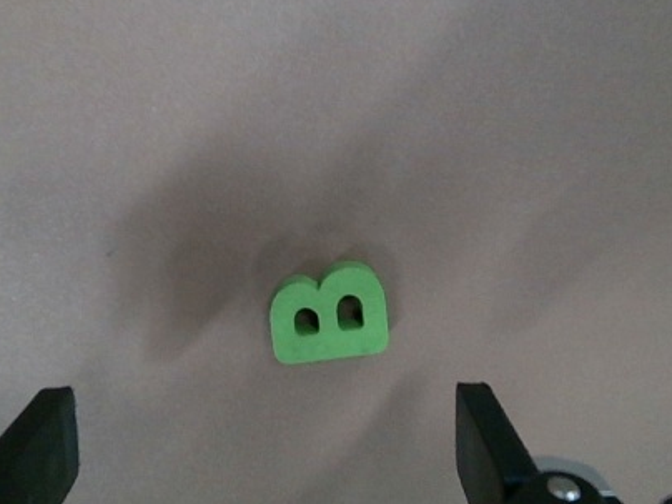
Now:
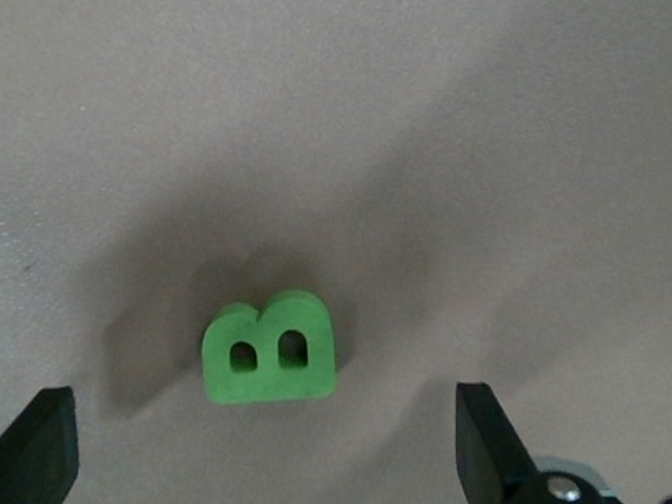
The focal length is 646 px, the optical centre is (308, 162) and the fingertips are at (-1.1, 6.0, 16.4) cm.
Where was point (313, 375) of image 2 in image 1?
[368, 334]
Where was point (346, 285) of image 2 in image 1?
[382, 250]
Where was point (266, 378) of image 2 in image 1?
[328, 339]
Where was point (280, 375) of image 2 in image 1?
[339, 335]
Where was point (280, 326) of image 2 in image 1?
[337, 293]
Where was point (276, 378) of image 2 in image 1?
[337, 338]
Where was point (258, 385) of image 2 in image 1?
[321, 346]
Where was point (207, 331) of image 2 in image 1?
[273, 301]
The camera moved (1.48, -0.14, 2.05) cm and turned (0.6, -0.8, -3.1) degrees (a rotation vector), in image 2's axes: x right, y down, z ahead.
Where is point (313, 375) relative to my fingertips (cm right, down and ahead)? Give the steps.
In image 1: (368, 334)
Lens distortion: small
Corrected for the turn = (368, 334) rotated by (-0.6, 0.8, 3.1) degrees = (368, 345)
Shift in x = 368 - 313 = 55 px
Pixels from centre = 368 - 308 = 60 px
Depth = (focal length * move right - pixels from centre * move ahead) / shift = (646 * 1.48 - 60 * 2.05) / 55 = (956.08 - 123) / 55 = 833.08 / 55 = 15.1 cm
Right of the camera = (x - centre x) * depth / focal length = (313 - 308) * 15.1 / 646 = 0.1 cm
Down from the camera = (y - centre y) * depth / focal length = (375 - 162) * 15.1 / 646 = 5.0 cm
Offset = (right, down, depth) - fingertips = (0.1, 5.0, 15.1) - (-1.1, 6.0, 16.4) = (1.2, -1.0, -1.3) cm
Is that point where the fingertips would close? maybe
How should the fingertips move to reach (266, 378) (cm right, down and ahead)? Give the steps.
In image 1: (328, 339)
Lens distortion: small
Corrected for the turn = (328, 339) rotated by (-0.6, 0.8, 3.1) degrees = (327, 347)
Shift in x = 327 - 266 = 61 px
Pixels from centre = 327 - 308 = 19 px
Depth = (focal length * move right - pixels from centre * move ahead) / shift = (646 * 1.48 - 19 * 2.05) / 61 = (956.08 - 38.95) / 61 = 917.13 / 61 = 15.0 cm
Right of the camera = (x - centre x) * depth / focal length = (266 - 308) * 15.0 / 646 = -1.0 cm
Down from the camera = (y - centre y) * depth / focal length = (378 - 162) * 15.0 / 646 = 5.0 cm
Offset = (right, down, depth) - fingertips = (-1.0, 5.0, 15.0) - (-1.1, 6.0, 16.4) = (0.1, -1.0, -1.4) cm
Is that point where the fingertips would close? maybe
